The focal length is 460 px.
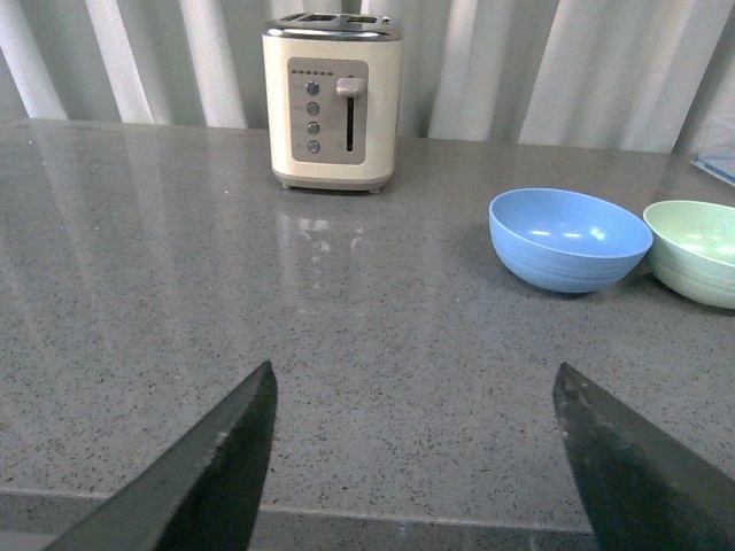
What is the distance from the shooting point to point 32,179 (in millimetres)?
584

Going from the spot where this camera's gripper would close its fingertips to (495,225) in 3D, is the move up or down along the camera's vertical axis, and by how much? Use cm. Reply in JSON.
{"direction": "up", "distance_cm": 6.9}

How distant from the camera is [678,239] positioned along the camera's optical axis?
441 millimetres

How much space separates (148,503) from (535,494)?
226 millimetres

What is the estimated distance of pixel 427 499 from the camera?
0.23 m

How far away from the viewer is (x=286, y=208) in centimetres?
52.8

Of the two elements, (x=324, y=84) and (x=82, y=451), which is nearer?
(x=82, y=451)

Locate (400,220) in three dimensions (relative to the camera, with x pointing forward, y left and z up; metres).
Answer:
(0.511, -0.037, 0.068)

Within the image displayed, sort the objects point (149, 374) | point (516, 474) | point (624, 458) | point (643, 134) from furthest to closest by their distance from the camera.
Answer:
point (643, 134)
point (149, 374)
point (516, 474)
point (624, 458)

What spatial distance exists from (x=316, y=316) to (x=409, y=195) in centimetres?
27.0

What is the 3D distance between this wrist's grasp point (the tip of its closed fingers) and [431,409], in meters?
0.19

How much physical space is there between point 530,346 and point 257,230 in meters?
0.29

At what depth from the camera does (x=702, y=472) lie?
0.07 metres

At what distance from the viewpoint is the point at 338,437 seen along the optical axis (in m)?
0.26

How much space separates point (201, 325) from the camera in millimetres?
344

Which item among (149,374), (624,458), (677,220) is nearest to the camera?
(624,458)

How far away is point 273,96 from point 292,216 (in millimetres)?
132

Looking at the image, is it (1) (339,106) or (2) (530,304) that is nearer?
(2) (530,304)

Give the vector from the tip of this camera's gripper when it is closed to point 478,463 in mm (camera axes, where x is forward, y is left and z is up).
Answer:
(150, -52, -78)

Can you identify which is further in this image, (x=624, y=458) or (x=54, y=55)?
(x=54, y=55)

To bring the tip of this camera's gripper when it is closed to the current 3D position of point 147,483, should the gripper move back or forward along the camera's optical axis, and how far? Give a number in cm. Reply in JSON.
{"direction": "back", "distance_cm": 3.7}

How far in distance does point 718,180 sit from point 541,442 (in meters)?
0.64

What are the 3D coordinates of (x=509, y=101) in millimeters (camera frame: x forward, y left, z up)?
(773, -241, 307)

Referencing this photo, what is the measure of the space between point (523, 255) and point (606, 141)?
0.56 m

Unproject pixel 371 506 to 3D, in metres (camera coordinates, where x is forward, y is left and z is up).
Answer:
(0.229, -0.002, -0.113)

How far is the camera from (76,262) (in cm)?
41.5

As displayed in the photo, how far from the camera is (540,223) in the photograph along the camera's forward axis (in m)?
0.46
